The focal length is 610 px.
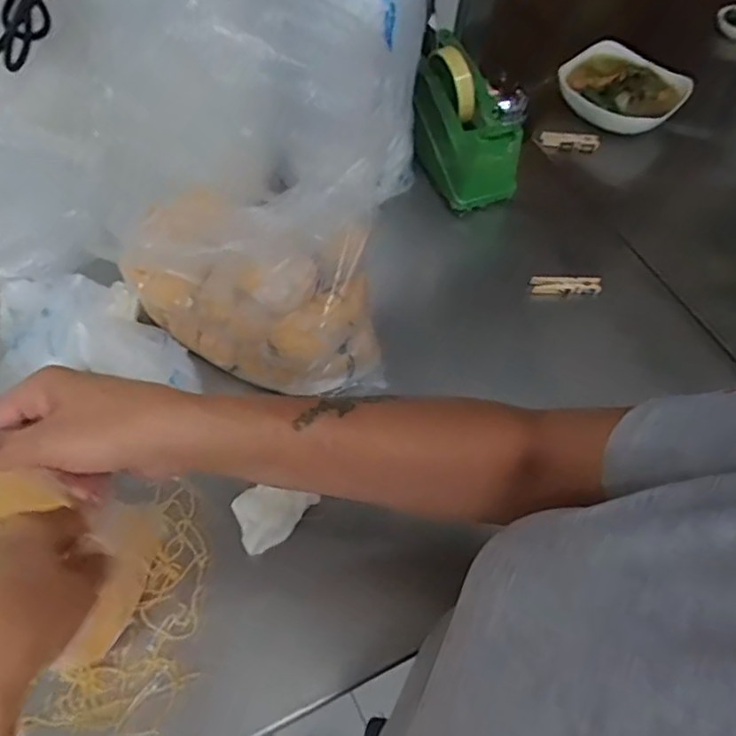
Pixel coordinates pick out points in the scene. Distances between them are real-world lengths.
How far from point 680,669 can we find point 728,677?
15mm

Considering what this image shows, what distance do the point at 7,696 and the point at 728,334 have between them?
3.586ft

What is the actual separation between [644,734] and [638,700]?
0.010m

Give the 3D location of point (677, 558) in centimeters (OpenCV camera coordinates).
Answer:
(11.6, 7.1, 22.9)

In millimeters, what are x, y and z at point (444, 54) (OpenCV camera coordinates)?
(82, -334, 651)

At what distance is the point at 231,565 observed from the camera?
47.8 cm

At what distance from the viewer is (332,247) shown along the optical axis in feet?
1.541

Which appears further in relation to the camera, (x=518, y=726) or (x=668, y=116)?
(x=668, y=116)

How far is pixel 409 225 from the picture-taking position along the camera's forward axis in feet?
2.359

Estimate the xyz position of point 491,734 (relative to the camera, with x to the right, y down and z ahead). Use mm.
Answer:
(47, 139, 231)

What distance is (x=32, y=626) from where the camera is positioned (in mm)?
242

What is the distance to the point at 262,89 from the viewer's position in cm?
51.3

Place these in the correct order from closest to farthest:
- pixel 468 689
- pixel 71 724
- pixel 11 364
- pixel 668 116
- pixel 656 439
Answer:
pixel 468 689
pixel 656 439
pixel 71 724
pixel 11 364
pixel 668 116

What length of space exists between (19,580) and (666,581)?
256 mm

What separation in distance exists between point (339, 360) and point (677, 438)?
0.297 meters

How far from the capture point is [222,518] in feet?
1.616

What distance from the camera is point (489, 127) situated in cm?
64.6

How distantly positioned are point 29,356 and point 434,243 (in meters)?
0.442

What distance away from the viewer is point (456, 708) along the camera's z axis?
0.811ft

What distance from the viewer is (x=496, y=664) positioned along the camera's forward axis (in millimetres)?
249

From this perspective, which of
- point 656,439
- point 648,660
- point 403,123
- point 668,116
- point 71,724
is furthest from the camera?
point 668,116

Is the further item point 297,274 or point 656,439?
point 297,274

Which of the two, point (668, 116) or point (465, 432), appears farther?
point (668, 116)
